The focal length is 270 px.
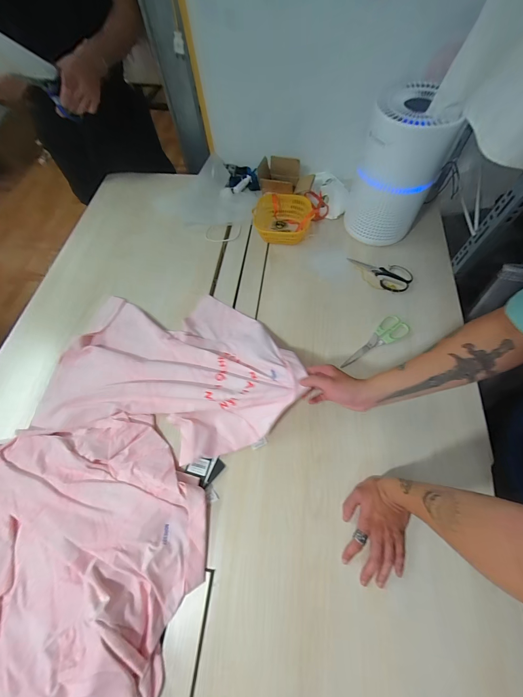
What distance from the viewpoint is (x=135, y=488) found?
1.732ft

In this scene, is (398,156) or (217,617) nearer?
(217,617)

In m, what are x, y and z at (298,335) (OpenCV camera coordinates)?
(0.095, -0.034, 0.693)

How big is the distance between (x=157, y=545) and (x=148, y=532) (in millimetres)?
27

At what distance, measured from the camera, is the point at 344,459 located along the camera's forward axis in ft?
1.820

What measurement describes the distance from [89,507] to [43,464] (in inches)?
5.49

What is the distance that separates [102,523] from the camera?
0.498 m

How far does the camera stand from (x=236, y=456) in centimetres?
56.6

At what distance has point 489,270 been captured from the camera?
754 mm

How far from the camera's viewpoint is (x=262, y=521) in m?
0.518

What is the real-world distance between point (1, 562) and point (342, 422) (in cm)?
68.7

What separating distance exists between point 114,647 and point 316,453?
439 mm

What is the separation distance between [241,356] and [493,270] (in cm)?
74.6

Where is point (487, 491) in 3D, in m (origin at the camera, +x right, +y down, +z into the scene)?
(0.432, 0.274, 0.513)

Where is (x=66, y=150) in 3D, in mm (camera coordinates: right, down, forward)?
(-658, -669, 905)

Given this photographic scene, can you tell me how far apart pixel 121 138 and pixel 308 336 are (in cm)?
92.2

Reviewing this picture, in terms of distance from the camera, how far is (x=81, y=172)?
3.260 ft

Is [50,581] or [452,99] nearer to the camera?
[50,581]

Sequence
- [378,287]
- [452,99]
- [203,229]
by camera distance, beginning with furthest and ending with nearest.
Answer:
[203,229], [378,287], [452,99]

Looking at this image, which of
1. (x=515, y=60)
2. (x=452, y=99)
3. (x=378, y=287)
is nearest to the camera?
(x=515, y=60)

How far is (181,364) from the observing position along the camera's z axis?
65.9cm

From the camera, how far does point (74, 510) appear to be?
1.665 ft

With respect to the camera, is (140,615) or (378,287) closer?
(140,615)
